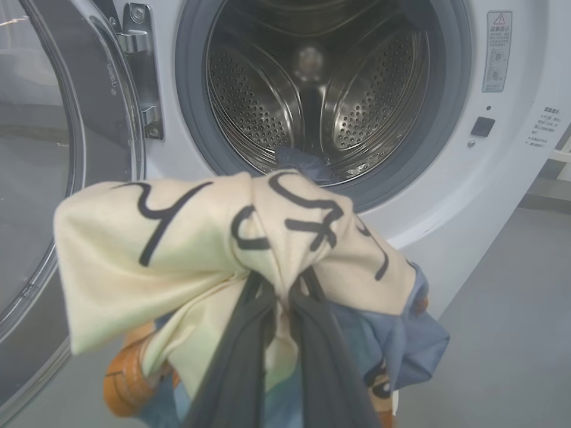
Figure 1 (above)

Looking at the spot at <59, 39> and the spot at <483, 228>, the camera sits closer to the spot at <59, 39>.
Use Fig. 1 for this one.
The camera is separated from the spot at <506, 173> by 36.4 centimetres.
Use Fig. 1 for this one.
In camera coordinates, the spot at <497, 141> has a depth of 35.5 centimetres.
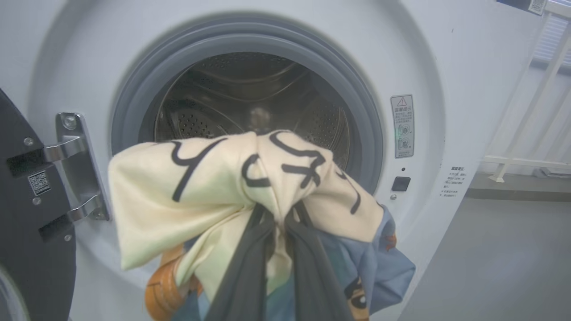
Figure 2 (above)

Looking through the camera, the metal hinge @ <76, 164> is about 23.9 centimetres away.
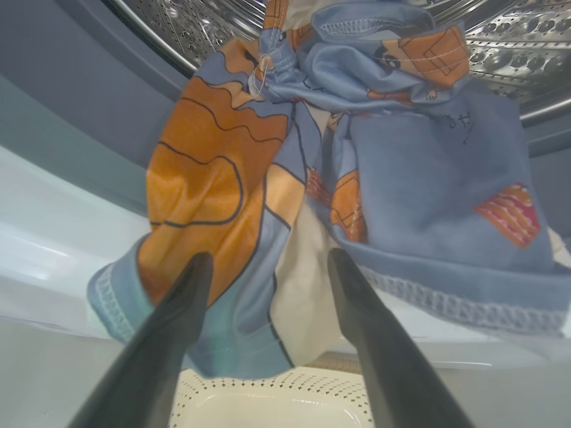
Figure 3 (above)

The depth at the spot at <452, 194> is 9.4 centimetres.
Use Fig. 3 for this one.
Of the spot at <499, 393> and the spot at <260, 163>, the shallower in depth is the spot at <260, 163>.
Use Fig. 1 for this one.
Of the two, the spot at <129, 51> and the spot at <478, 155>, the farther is the spot at <478, 155>.
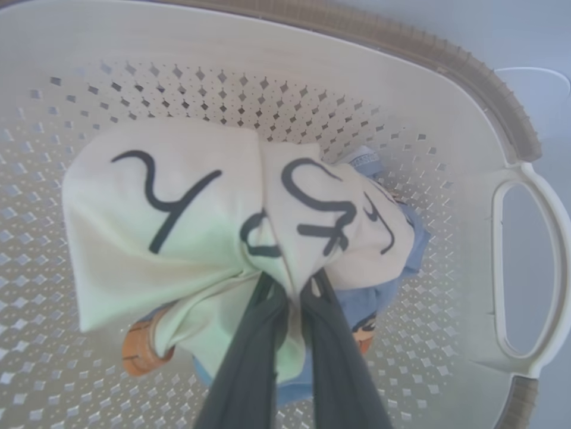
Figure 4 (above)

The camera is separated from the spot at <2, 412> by 15.4 centimetres.
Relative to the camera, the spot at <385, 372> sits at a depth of 18.4 centimetres.
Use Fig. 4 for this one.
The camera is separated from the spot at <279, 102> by 20.3 centimetres.
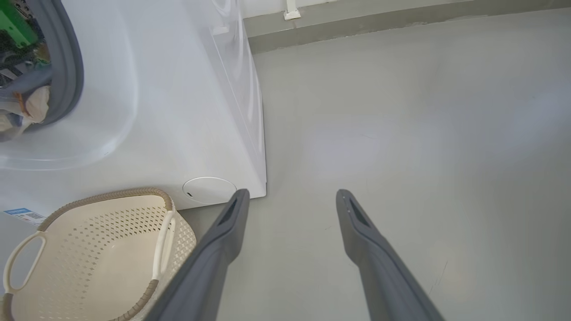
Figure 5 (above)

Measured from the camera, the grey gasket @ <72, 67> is 24.9 centimetres away.
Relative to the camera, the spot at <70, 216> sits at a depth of 41.8 centimetres.
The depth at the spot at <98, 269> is 46.3 centimetres.
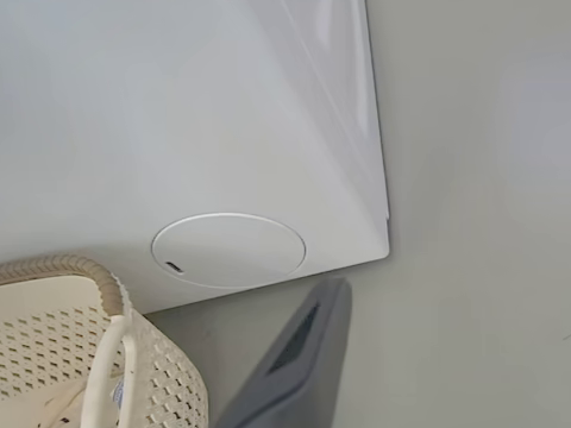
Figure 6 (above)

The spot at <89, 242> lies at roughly 45.0 centimetres from the camera.
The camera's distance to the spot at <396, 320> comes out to 45.8 centimetres.
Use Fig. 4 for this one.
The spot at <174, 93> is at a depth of 19.6 centimetres.
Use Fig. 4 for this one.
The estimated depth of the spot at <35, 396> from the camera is 17.0 centimetres.
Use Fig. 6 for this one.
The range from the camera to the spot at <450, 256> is 46.6 centimetres.
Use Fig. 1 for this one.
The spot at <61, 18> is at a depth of 21.0 centimetres.
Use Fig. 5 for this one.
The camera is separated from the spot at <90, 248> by 46.1 centimetres.
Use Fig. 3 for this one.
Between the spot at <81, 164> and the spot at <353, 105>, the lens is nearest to the spot at <81, 164>.
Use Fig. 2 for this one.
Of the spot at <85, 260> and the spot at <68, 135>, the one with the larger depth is the spot at <85, 260>.
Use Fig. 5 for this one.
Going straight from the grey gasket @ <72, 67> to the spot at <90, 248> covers 41.3 centimetres.
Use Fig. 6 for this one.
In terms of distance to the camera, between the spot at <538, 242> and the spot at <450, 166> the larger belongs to the spot at <450, 166>.
